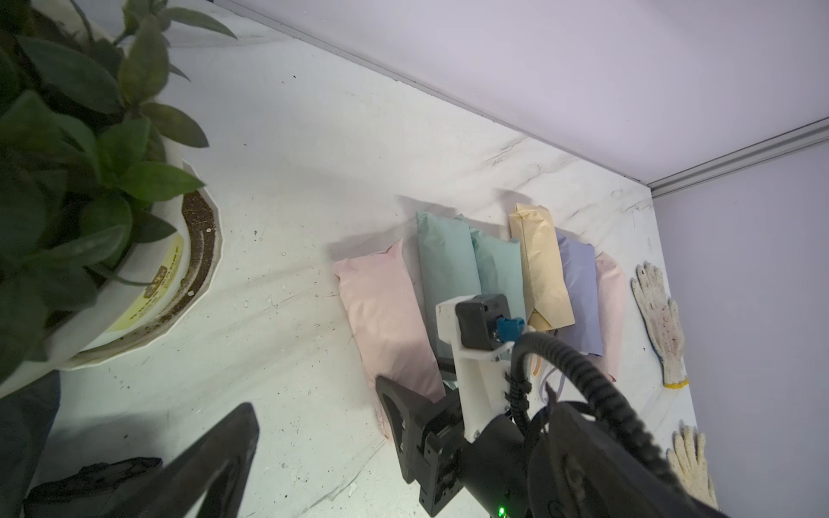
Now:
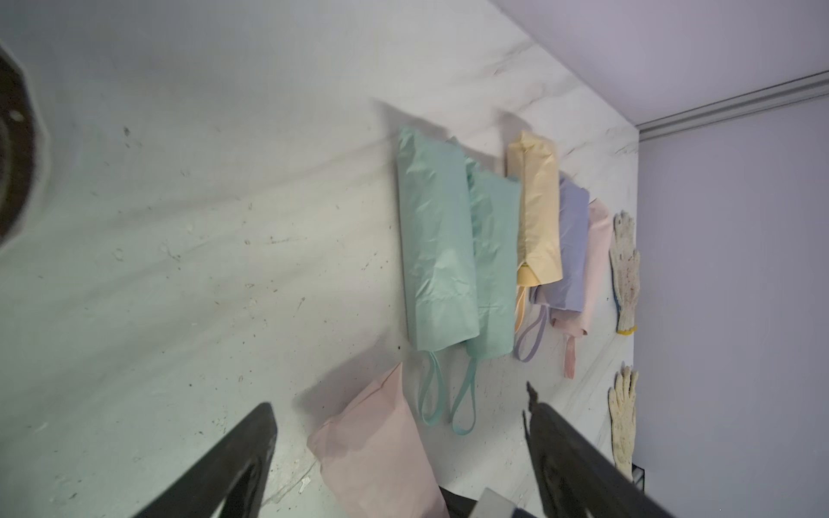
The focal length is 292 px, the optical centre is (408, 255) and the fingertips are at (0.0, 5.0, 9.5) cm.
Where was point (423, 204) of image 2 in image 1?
[436, 264]
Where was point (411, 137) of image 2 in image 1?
[425, 217]
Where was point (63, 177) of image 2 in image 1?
[224, 260]
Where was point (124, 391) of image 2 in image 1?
[241, 393]
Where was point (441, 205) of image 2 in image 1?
[451, 264]
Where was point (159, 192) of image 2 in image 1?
[269, 266]
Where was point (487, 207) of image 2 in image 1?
[490, 263]
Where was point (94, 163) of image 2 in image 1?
[238, 251]
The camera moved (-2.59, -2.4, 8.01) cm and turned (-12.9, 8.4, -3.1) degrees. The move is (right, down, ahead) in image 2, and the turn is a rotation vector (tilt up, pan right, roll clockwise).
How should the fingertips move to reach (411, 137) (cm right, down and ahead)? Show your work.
In image 1: (425, 217)
Lens distortion: small
Corrected for the turn = (425, 217) rotated by (12.9, -8.4, 3.1) degrees = (386, 147)
Shift in x = 386 - 411 = -25 px
Pixels from centre = 386 - 408 = -22 px
Depth = (focal length * move right - pixels from centre * move ahead) / shift = (292 * (-2.59) - (-22) * 8.01) / (-25) = (-756.28 - (-176.22)) / (-25) = -580.06 / (-25) = 23.2 cm
Right of the camera: about 0.2 cm
Down from the camera: about -8.8 cm
Offset = (right, down, depth) - fingertips = (0.2, -8.8, 23.2) - (0.0, 5.0, 9.5) = (0.2, -13.8, 13.7) cm
Between the fingers? no
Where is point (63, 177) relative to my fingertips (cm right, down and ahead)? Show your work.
In image 1: (224, 260)
Lens distortion: small
Corrected for the turn = (224, 260) rotated by (12.9, -8.4, 3.1) degrees = (153, 177)
Shift in x = 153 - 63 = 90 px
Pixels from centre = 153 - 408 = -255 px
Depth = (focal length * move right - pixels from centre * move ahead) / shift = (292 * (-2.59) - (-255) * 8.01) / 90 = (-756.28 - (-2042.55)) / 90 = 1286.27 / 90 = 14.3 cm
Right of the camera: about -16.9 cm
Down from the camera: about -3.6 cm
Offset = (right, down, depth) - fingertips = (-16.9, -3.6, 14.3) - (0.0, 5.0, 9.5) = (-16.9, -8.6, 4.8) cm
Between the fingers? no
